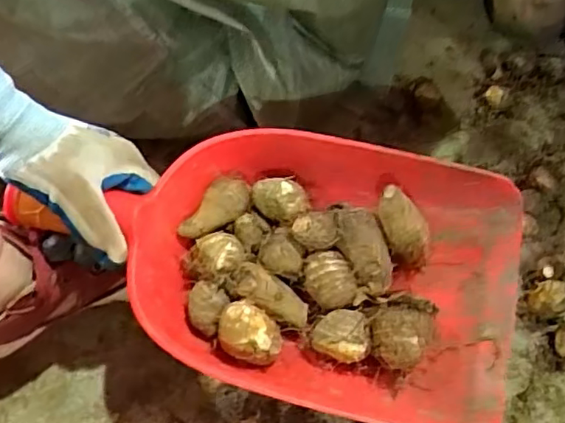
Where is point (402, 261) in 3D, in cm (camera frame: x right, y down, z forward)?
(8.1, 3.4, 39.7)

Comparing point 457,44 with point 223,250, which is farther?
point 457,44

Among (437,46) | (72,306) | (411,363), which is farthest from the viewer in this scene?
(437,46)

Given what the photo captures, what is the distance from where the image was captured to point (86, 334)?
491 mm

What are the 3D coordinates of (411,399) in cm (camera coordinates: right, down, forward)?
(7.9, 11.5, 35.6)

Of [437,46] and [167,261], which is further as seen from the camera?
[437,46]

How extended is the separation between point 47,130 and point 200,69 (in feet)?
0.590

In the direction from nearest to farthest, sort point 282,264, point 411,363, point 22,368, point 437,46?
point 411,363, point 282,264, point 22,368, point 437,46

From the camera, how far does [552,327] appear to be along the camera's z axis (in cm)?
46.1

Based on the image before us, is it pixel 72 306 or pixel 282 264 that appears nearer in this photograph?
pixel 282 264

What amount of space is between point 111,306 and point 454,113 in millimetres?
354

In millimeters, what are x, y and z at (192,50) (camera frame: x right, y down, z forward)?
(-78, -139, 505)

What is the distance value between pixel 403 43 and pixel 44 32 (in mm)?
332

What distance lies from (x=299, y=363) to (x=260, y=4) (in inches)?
10.62

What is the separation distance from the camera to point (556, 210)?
506mm

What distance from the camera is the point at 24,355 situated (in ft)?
1.584

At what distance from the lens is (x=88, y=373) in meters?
0.468

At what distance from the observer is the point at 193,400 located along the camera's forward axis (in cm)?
45.6

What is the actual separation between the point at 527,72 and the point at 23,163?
0.449 metres

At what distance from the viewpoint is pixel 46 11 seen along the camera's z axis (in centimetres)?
43.5

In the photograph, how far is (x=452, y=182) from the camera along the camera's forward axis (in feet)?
1.274

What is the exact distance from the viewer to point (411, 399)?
35.6cm

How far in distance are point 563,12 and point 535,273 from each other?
252 mm
